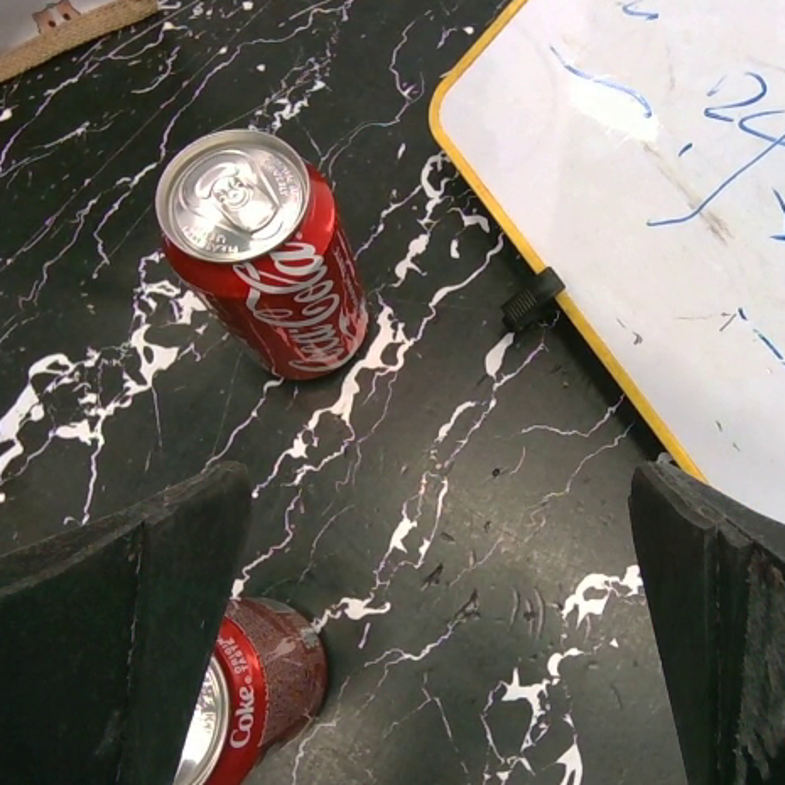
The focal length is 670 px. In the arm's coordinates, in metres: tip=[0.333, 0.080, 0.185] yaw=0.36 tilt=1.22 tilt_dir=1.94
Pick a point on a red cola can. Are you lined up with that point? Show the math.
Red cola can: at (249, 220)
Going straight down, the gripper lands at: (452, 556)
Offset right in the picture: about -0.069 m
Offset up in the picture: about 0.101 m
Picture right, in the arm's axes = (cos(yaw), sin(yaw)) = (cos(0.36), sin(0.36)) = (0.936, 0.352)
Picture up, in the arm's axes = (-sin(yaw), cos(yaw)) = (-0.352, 0.936)
Move = offset right * picture right + offset up * picture up = -0.069 * (0.936, 0.352) + 0.101 * (-0.352, 0.936) = (-0.100, 0.070) m
Target = tip + move = (0.333, 0.080) + (-0.100, 0.070) = (0.233, 0.150) m
Distance to move = sqrt((-0.100)^2 + 0.070^2) = 0.122 m
Lined up (within 0.02 m)? 0.122 >= 0.02, so no
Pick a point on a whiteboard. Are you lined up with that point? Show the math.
Whiteboard: at (763, 178)
Going straight down, the gripper lands at: (452, 556)
Offset right in the picture: about 0.130 m
Offset up in the picture: about 0.144 m
Picture right, in the arm's axes = (cos(yaw), sin(yaw)) = (cos(0.36), sin(0.36)) = (0.936, 0.352)
Picture up, in the arm's axes = (-sin(yaw), cos(yaw)) = (-0.352, 0.936)
Move = offset right * picture right + offset up * picture up = 0.130 * (0.936, 0.352) + 0.144 * (-0.352, 0.936) = (0.071, 0.181) m
Target = tip + move = (0.333, 0.080) + (0.071, 0.181) = (0.404, 0.261) m
Distance to move = sqrt(0.071^2 + 0.181^2) = 0.194 m
Lined up (within 0.02 m)? 0.194 >= 0.02, so no
